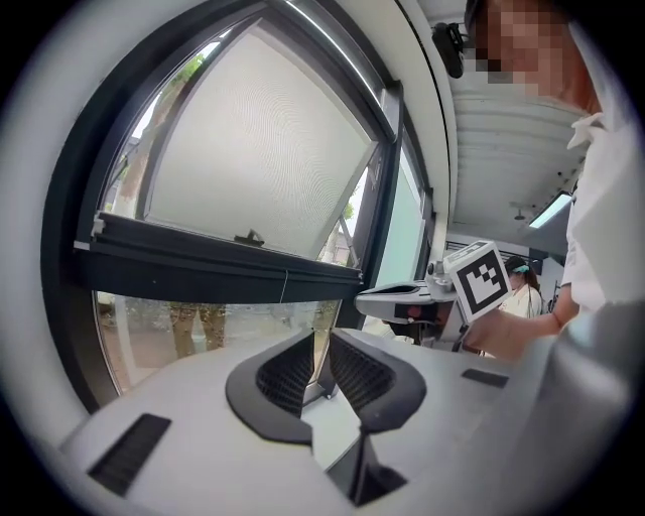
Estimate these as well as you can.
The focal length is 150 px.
How far from the camera would you say pixel [347, 346] is (inches)? A rough figure will do. Just the number.
Answer:
3
Find the depth of pixel [428, 254]. I need it in inches. A rough figure will do. Just the number.
Answer:
103
how much farther is pixel [405, 198] compared to pixel [248, 253]
I need it in inches. A rough figure will do. Just the number.
Answer:
37
what's the real distance pixel [248, 253] to pixel [286, 219]
I need it in inches. A rough figure will do. Just the number.
Answer:
17
